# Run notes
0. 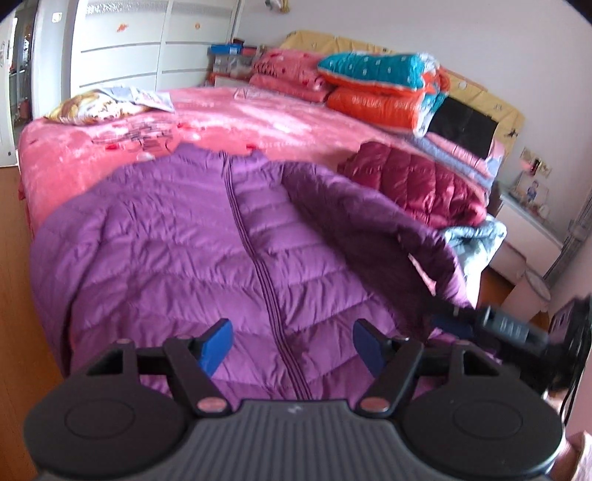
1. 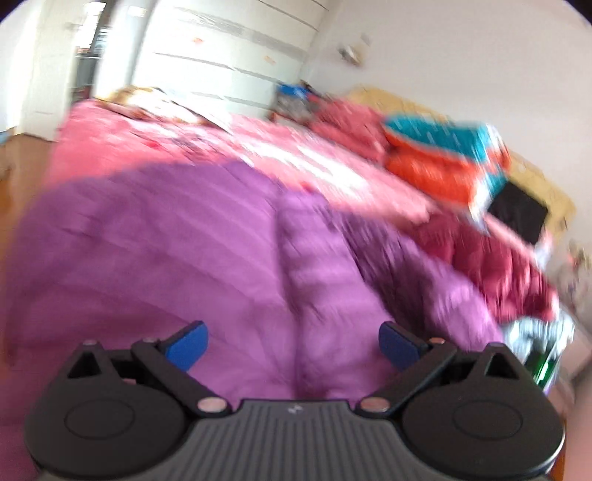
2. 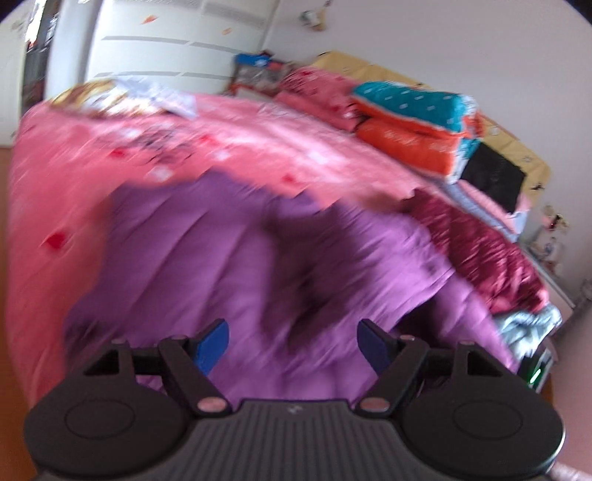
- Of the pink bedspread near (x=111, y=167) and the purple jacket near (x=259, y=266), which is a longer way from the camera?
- That's the pink bedspread.
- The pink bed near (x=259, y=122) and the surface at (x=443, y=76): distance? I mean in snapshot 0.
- I get 111.6 cm.
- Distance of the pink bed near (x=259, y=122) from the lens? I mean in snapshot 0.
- The pink bed near (x=259, y=122) sits about 86.4 cm away.
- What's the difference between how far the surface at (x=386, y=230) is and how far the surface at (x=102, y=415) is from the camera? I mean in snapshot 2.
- The surface at (x=386, y=230) is 23.9 cm farther back.
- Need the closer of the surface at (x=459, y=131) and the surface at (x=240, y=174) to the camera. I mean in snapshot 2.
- The surface at (x=240, y=174) is nearer.
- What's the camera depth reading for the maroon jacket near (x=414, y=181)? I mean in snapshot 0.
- About 46.8 cm from the camera.
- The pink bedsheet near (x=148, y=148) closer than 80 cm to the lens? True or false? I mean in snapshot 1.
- True
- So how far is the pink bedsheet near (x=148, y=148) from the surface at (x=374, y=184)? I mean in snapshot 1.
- That's roughly 74.6 cm.
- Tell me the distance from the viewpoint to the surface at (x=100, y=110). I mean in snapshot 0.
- I'd say 58.1 cm.
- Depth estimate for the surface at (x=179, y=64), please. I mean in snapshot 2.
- Roughly 168.2 cm from the viewpoint.
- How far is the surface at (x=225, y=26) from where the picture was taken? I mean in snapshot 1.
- I'd estimate 160.5 cm.
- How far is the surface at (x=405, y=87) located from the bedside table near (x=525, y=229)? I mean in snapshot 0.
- I'd say 96.9 cm.
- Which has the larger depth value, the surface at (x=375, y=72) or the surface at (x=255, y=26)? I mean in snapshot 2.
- The surface at (x=255, y=26) is the farther one.
